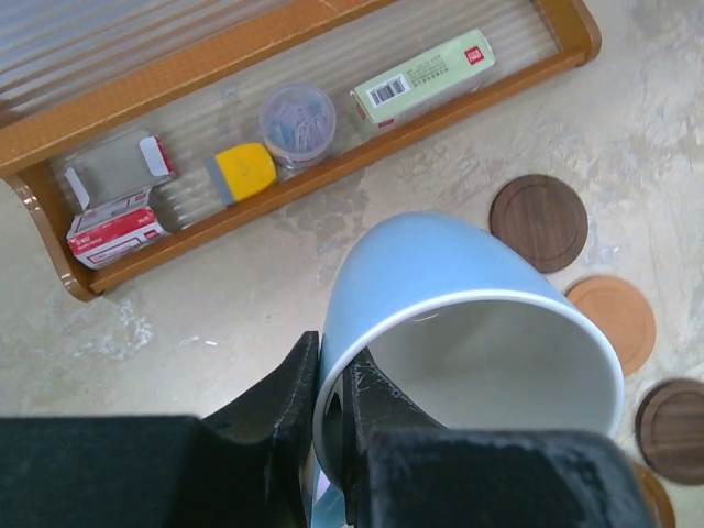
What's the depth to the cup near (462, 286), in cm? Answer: 10 centimetres.
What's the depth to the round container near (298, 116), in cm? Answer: 35 centimetres.
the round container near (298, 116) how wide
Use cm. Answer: That'd be about 6 centimetres.
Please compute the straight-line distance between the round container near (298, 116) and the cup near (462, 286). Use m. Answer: 0.29 metres or so.
